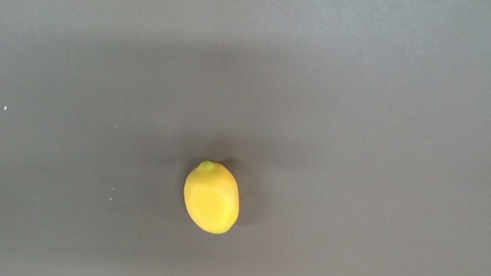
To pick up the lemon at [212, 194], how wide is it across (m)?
0.062 meters
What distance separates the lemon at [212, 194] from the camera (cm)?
43.8 centimeters
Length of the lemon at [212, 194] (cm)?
8.8 centimeters
